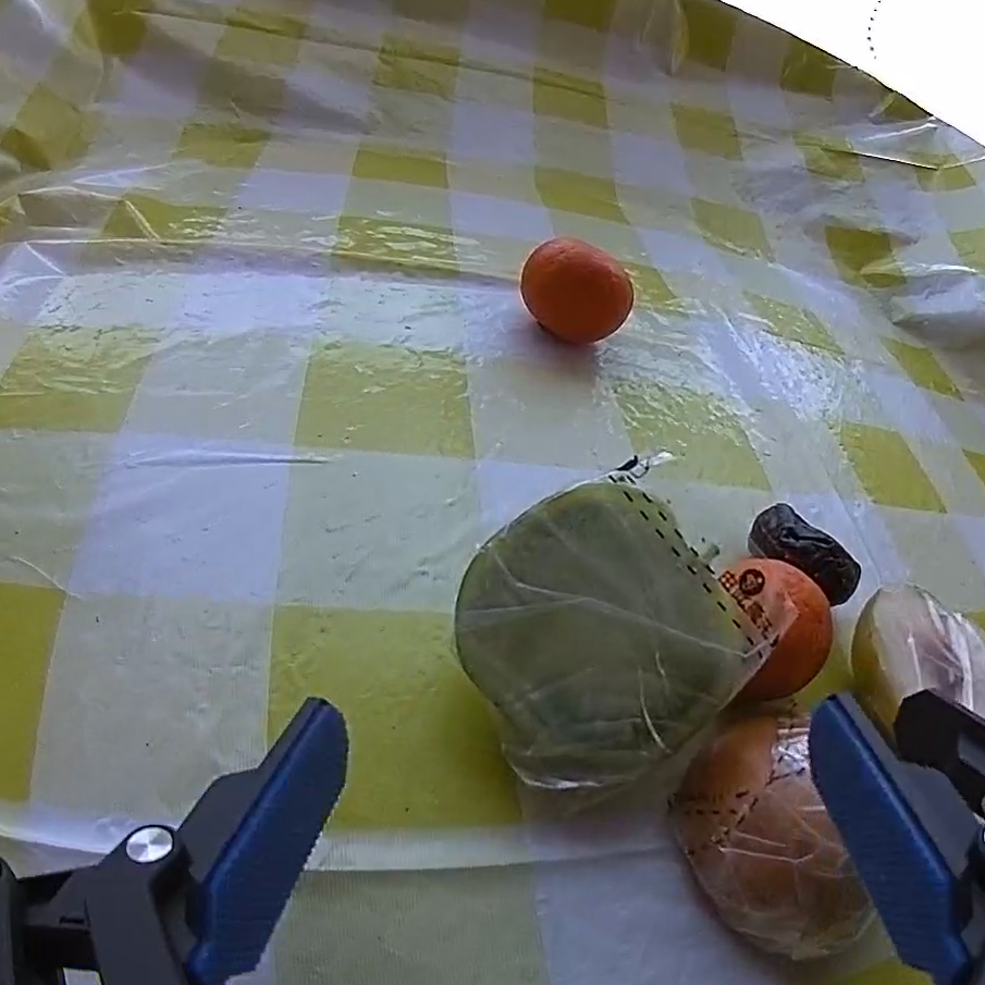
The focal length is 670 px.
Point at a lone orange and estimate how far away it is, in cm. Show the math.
Position in the image: (577, 290)
Endpoints: (531, 251), (618, 331)
Size in pixels = sqrt((618 - 531)**2 + (331 - 251)**2) = 118 px
Actual size ~ 4.7 cm
Distance from the camera = focal length * actual size / size in pixels = 670 * 4.7 / 118 = 26.7 cm
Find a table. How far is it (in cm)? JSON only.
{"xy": [72, 511], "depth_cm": 14.4}
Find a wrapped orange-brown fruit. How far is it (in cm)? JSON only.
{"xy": [763, 853], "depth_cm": 12.7}
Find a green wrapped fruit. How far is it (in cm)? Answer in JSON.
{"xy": [600, 641], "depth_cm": 13.6}
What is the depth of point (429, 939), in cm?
11.5
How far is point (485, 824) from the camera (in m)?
0.14
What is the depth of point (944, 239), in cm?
44.7
